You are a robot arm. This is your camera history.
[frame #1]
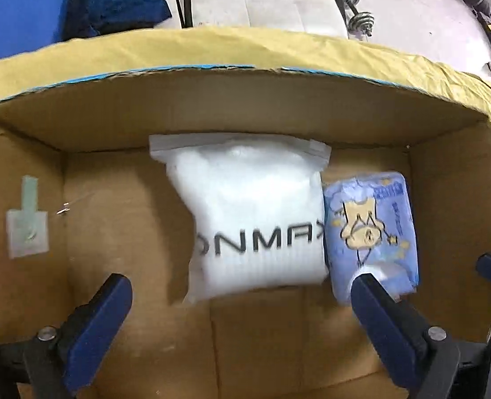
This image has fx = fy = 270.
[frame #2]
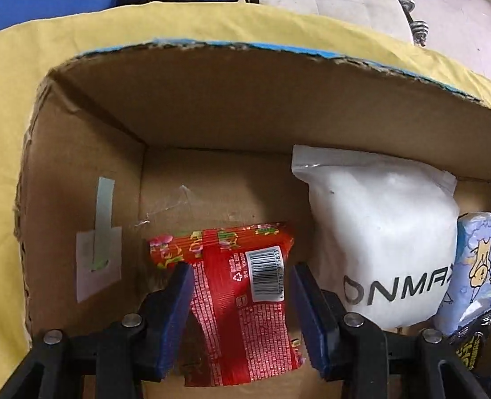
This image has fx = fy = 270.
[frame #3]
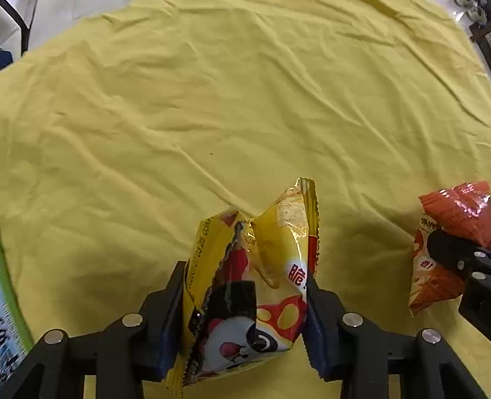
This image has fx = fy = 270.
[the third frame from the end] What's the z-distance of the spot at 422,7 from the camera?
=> 123.6cm
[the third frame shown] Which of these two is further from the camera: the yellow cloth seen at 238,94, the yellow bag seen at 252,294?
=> The yellow cloth
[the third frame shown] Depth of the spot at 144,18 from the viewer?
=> 19.3cm
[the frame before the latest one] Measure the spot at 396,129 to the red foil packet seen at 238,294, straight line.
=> 11.2cm
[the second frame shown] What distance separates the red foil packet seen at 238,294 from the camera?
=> 13.4cm
